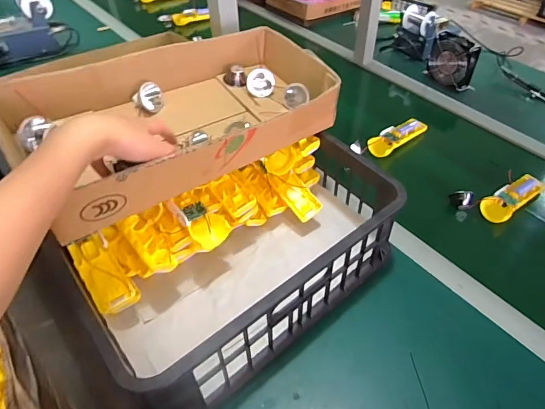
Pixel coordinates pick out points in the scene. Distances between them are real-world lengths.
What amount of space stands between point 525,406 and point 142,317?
491mm

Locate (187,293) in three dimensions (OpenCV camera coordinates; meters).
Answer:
(-0.115, 0.123, 0.590)

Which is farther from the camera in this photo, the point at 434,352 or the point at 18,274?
the point at 434,352

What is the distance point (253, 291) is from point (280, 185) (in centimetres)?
16.8

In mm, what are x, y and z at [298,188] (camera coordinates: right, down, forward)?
(45, -28, 643)

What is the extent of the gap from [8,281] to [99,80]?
348 millimetres

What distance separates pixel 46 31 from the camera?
1.060 meters

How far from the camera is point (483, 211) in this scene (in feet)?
2.194

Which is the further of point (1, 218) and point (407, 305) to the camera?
point (407, 305)

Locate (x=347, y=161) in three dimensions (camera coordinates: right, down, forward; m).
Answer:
(0.119, -0.069, 0.608)

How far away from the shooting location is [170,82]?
0.646 metres

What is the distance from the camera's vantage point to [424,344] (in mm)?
518

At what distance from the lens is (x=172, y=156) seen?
1.534 feet

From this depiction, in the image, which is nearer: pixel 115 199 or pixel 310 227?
pixel 115 199

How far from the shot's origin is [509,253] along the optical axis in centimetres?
66.5

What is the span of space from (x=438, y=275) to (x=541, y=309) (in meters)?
0.229

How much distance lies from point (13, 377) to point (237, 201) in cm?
31.5

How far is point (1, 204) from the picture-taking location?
0.338 metres

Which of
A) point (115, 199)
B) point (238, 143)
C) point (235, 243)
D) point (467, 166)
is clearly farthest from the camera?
point (467, 166)

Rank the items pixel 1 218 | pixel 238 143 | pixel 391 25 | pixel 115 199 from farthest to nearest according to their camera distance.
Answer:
pixel 391 25, pixel 238 143, pixel 115 199, pixel 1 218

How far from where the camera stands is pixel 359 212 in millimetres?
637

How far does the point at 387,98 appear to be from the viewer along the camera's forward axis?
1210 millimetres

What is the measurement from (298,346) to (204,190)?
26.4 centimetres
